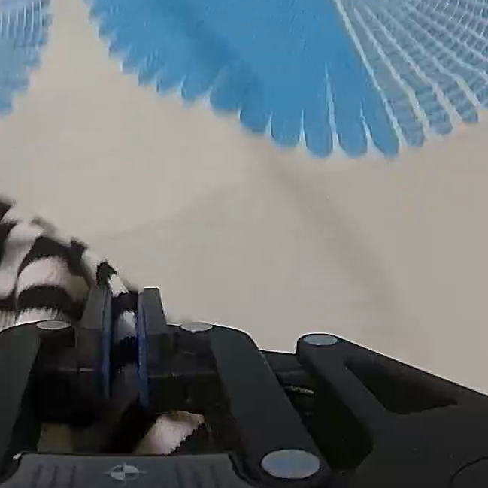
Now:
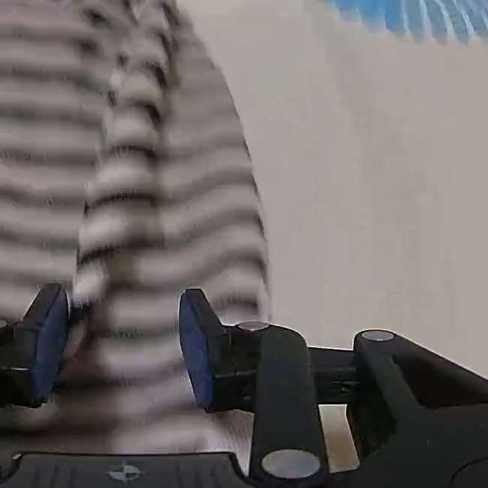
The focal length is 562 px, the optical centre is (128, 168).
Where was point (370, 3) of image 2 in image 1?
[340, 113]
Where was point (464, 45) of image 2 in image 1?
[471, 121]
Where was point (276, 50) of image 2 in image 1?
[247, 241]
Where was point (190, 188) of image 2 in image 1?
out of view
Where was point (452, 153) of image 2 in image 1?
out of view
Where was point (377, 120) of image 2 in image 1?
[410, 291]
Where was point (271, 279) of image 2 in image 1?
out of view
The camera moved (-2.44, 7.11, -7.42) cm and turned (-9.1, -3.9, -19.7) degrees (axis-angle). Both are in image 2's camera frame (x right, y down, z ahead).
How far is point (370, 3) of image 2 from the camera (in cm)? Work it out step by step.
Match in image 1: (340, 113)
Lens distortion: too large to triangulate
Estimated depth: about 29.1 cm
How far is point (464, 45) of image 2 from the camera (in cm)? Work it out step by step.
Match in image 1: (471, 121)
Lens distortion: too large to triangulate
Estimated depth: about 27.3 cm
